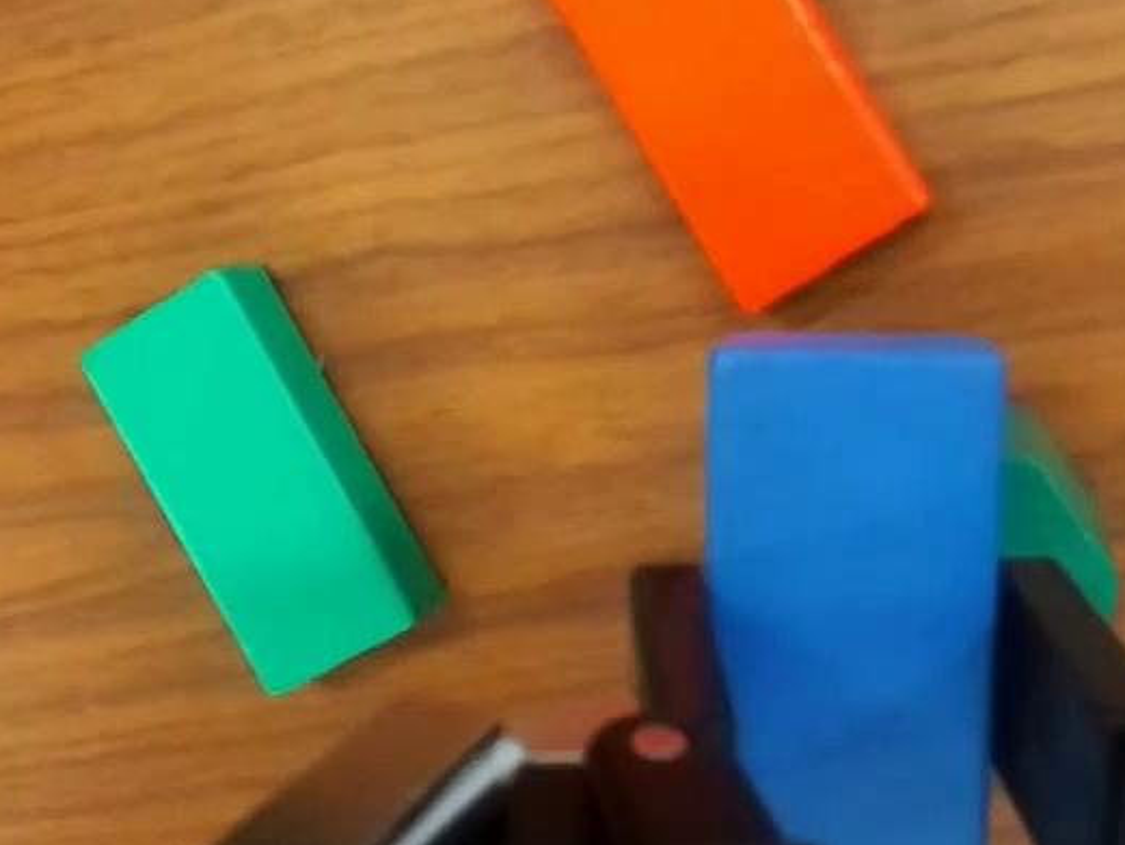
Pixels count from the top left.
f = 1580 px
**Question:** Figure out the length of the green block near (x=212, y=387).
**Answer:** My estimate is 6.0 cm.

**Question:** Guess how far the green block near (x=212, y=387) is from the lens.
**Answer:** I'd say 23.4 cm.

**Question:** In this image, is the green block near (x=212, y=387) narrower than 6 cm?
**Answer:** Yes

